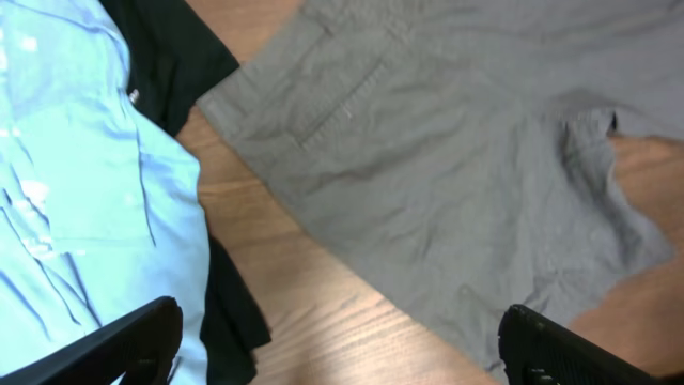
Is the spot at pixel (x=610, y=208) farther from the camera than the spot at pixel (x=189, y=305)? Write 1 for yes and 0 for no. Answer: 1
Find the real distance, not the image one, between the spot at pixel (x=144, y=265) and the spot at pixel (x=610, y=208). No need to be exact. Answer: 22 in
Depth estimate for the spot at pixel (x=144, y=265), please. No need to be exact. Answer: 14 in
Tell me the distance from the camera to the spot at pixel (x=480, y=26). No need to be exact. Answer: 16 in
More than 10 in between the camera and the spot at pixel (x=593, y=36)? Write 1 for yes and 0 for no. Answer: 1
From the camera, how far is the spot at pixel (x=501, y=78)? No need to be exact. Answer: 16 in
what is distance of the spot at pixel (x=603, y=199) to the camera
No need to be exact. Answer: 17 in
